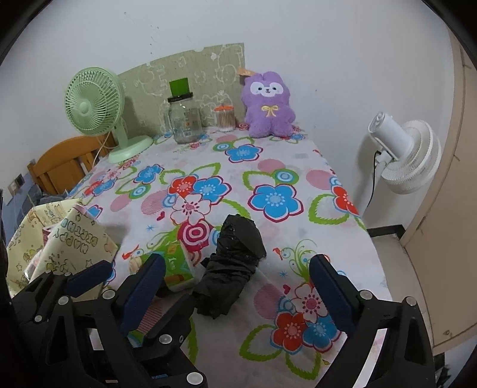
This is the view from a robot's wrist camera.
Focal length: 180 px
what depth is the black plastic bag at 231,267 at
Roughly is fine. It's about 16 cm away.
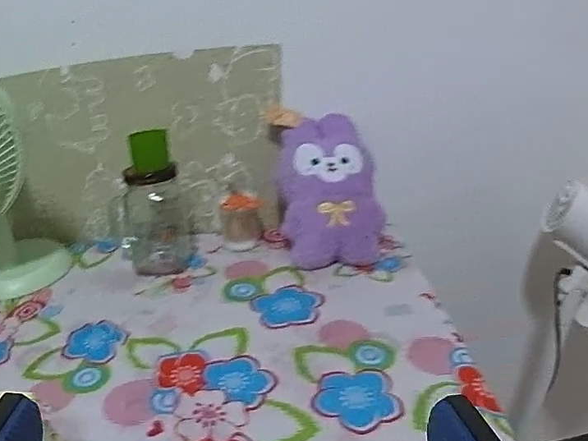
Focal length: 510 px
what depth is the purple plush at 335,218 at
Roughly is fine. It's about 63 cm away.
